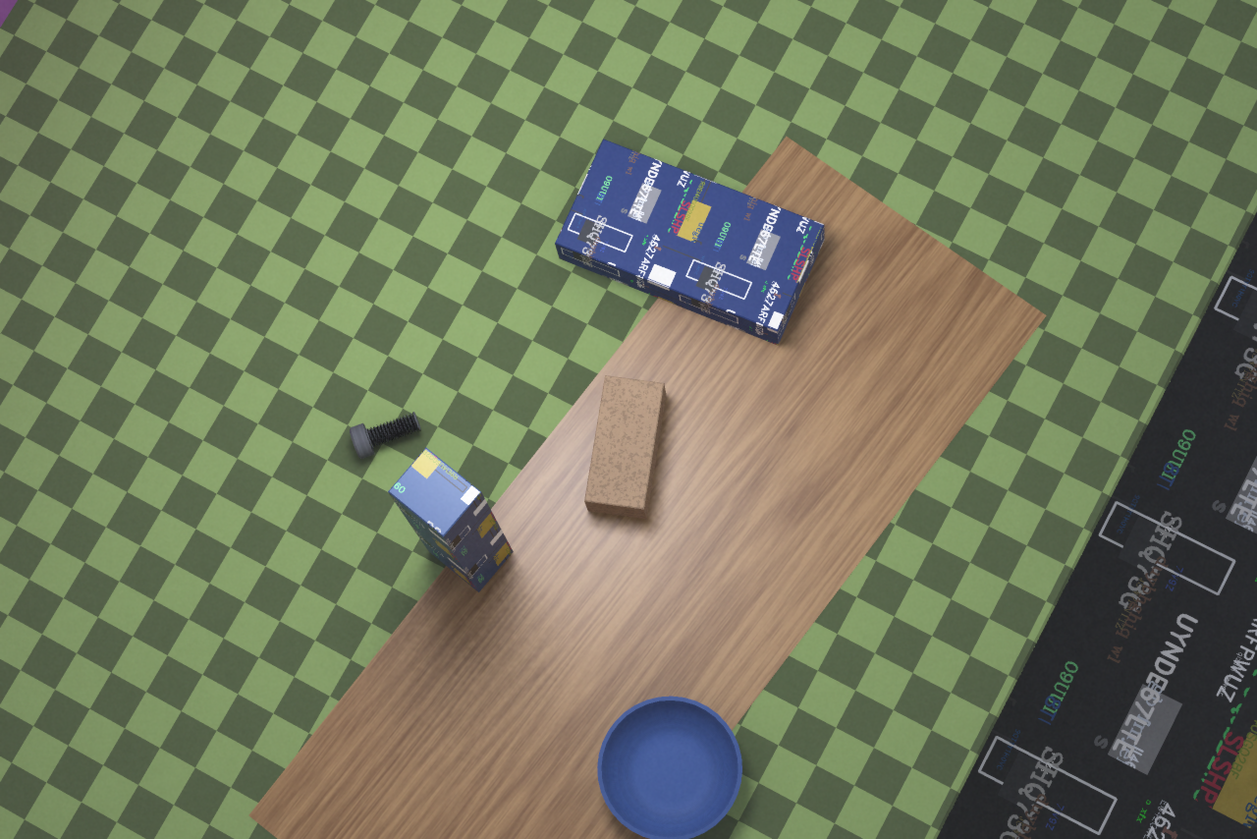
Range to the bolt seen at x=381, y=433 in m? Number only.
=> 1.91
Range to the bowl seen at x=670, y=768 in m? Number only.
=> 1.84
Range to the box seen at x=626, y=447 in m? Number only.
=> 1.88
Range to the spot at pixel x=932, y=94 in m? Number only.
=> 1.97
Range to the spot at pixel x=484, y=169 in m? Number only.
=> 1.98
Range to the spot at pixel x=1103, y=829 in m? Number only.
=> 2.45
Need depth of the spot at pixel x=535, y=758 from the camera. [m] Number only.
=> 1.85
